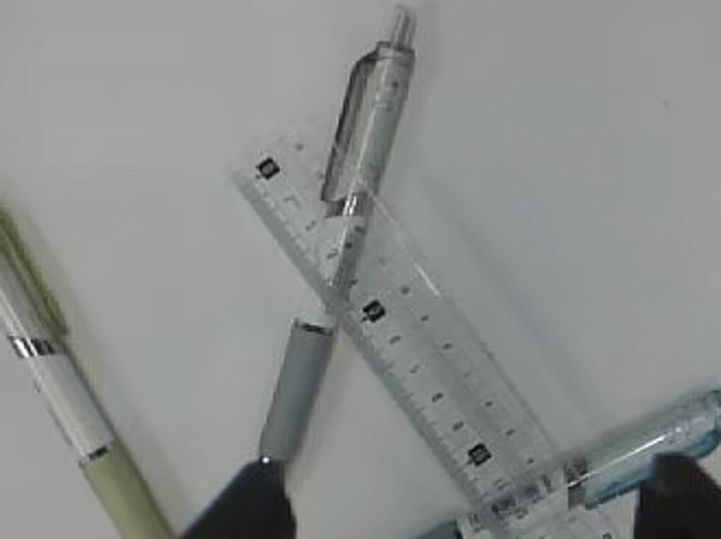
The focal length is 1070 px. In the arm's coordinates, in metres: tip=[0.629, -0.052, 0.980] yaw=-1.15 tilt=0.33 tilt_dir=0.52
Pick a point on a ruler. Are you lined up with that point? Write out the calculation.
Ruler: at (420, 358)
Spot straight below the gripper: (466, 289)
Error right in the image ≈ -0.014 m
Error up in the image ≈ -0.019 m
Image right, in the arm's axes = (cos(yaw), sin(yaw)) = (cos(-1.15), sin(-1.15)) = (0.408, -0.913)
Image up, in the arm's axes = (-sin(yaw), cos(yaw)) = (0.913, 0.408)
Move = error right * image right + error up * image up = -0.014 * (0.408, -0.913) + (-0.019) * (0.913, 0.408) = (-0.023, 0.005) m
Goal = tip + move = (0.629, -0.052) + (-0.023, 0.005) = (0.606, -0.047) m
Length of the move = sqrt((-0.023)^2 + 0.005^2) = 0.024 m
Lined up (within 0.02 m)? 0.024 >= 0.02, so no
